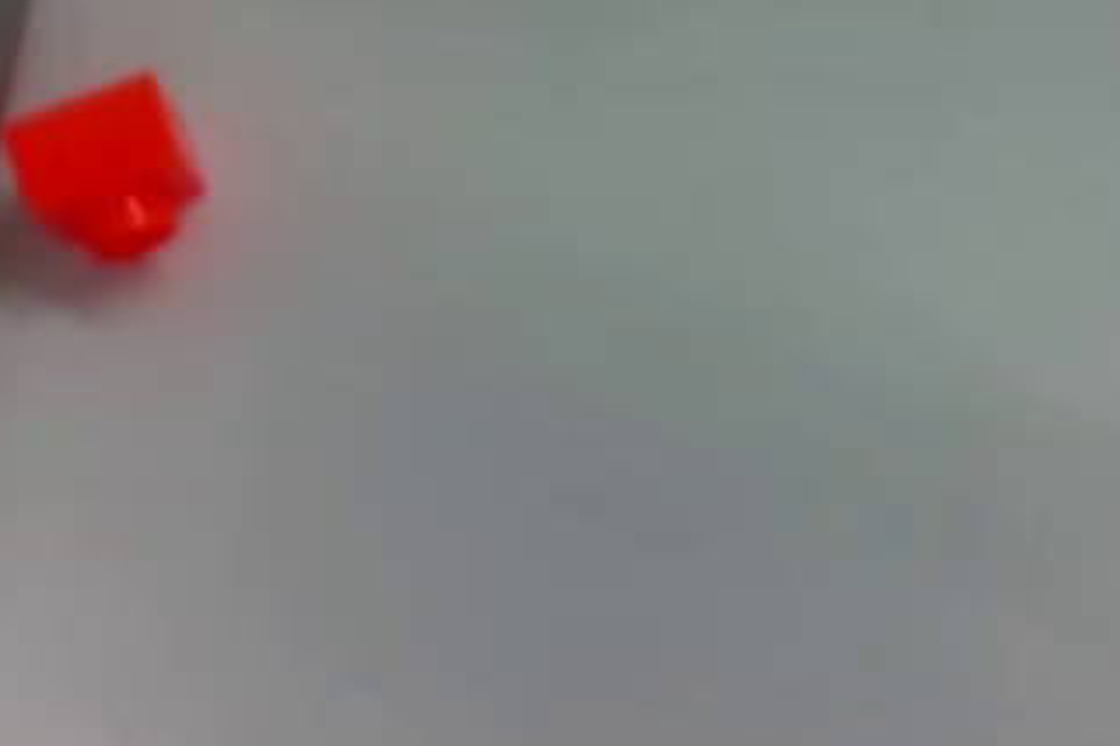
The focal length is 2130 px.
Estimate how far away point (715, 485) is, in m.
0.21
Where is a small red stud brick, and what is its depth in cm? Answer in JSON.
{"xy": [103, 159], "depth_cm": 20.5}
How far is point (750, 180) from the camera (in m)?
0.22
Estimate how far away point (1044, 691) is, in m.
0.20
